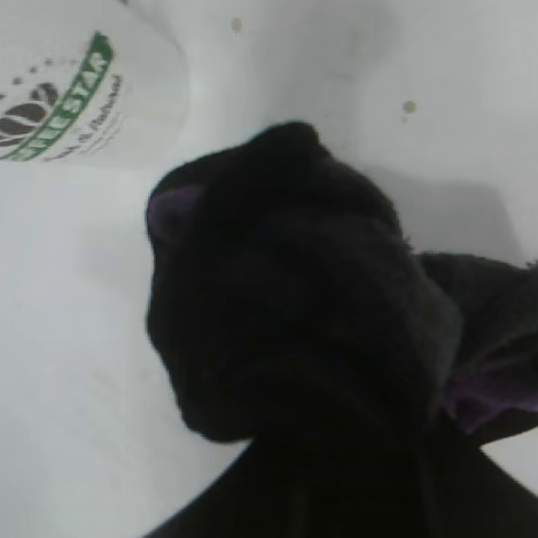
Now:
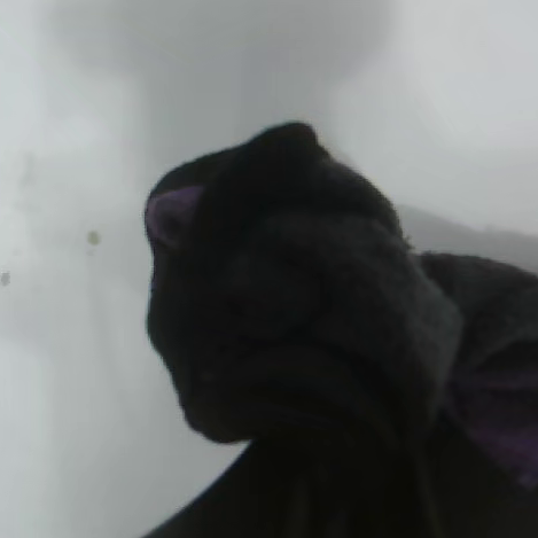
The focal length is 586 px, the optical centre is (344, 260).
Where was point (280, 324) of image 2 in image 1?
moved
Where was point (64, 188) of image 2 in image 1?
[384, 63]
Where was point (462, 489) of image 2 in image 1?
on the gripper
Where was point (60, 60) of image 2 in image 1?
out of view
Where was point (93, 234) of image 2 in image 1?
[406, 105]
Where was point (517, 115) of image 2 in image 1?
out of view
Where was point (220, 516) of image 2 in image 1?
on the gripper
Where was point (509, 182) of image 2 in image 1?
out of view
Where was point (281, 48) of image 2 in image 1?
out of view
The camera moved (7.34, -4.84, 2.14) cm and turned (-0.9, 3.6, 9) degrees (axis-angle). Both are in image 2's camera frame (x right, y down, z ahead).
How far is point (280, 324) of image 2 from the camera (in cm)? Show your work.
Match in image 1: it moved, so can't triangulate
Estimated depth ≈ 8.7 cm
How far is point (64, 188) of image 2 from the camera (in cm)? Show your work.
Match in image 1: (384, 63)
Lens distortion: small
Corrected for the turn = (384, 63) rotated by (0.9, -3.6, -9) degrees = (315, 52)
Disparity in x = 315 − 64 = 251 px
Pixels from centre = 315 − 344 = -29 px
Depth = (focal length × move right − pixels from centre × move ahead) ÷ disparity = (586 × 7.34 − (-29) × 2.14) ÷ 251 = (4301.24 − (-62.06)) ÷ 251 = 4363.3 ÷ 251 = 17.4 cm
